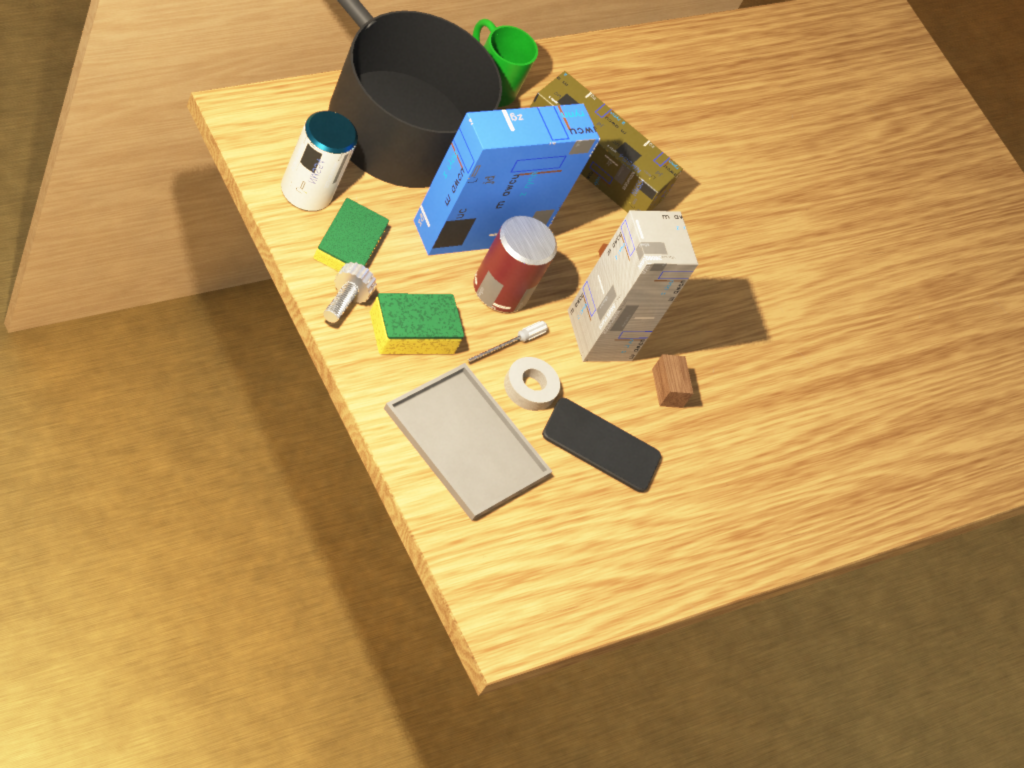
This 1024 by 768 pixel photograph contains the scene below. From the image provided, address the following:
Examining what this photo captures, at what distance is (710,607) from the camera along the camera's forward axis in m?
2.531

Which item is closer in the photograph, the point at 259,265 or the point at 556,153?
the point at 556,153

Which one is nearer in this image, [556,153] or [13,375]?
[556,153]

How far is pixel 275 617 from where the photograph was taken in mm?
3351

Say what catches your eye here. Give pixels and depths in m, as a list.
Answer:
- screwdriver (521,336): 2.645 m
- bolt (350,289): 2.567 m

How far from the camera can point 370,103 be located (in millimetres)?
2639

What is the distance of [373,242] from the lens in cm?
262.8

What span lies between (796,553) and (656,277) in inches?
15.17

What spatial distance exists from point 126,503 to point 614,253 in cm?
112.7

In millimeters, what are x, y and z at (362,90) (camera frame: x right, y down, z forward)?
(-184, -361, 2640)

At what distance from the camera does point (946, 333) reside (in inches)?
114.91

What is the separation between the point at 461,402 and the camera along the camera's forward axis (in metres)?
2.568

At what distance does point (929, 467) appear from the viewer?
2.772 meters

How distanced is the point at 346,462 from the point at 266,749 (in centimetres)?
54.4

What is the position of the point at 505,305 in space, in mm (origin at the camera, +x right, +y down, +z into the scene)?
(-8, -97, 2655)

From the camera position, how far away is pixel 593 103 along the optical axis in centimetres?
283.6

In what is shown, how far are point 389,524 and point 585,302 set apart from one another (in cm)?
96.4

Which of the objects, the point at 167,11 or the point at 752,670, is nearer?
the point at 167,11
